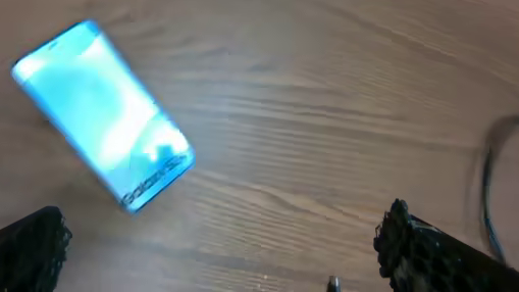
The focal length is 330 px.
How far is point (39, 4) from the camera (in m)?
0.278
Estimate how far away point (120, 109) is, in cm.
28.3
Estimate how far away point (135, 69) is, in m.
0.299
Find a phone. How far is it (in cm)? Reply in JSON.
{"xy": [75, 77], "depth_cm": 27.4}
